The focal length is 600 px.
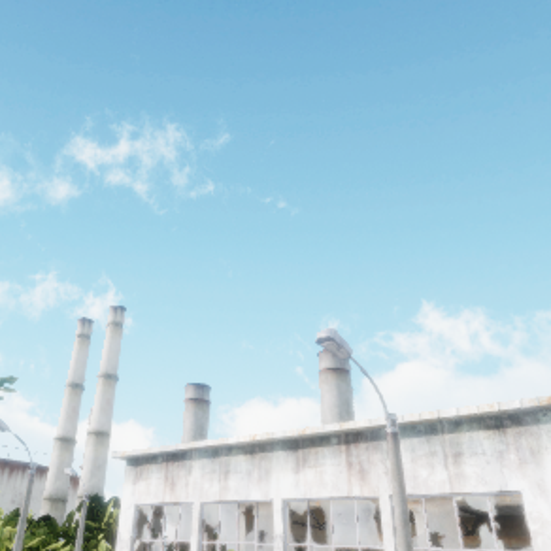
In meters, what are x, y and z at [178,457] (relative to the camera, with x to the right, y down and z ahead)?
(-4.40, 7.42, 26.33)

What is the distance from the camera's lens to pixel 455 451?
19172 mm

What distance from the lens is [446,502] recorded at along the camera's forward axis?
72.2 ft

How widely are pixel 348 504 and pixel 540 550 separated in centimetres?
809

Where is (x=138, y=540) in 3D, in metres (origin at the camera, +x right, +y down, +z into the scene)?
(-6.07, 10.86, 26.54)

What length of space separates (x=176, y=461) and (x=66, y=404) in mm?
50649

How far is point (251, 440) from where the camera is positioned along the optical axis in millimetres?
23505

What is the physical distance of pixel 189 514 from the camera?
3025 centimetres

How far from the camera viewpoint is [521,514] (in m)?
35.4

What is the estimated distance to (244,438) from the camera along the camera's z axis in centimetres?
2374

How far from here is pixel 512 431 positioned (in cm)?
1838

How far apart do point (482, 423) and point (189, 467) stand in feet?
39.4

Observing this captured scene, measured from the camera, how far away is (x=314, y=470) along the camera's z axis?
21.9 metres

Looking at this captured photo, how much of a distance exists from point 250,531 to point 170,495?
11.8ft

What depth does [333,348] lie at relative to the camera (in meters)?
14.6

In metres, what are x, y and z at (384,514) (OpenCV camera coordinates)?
(2.80, 6.77, 19.95)
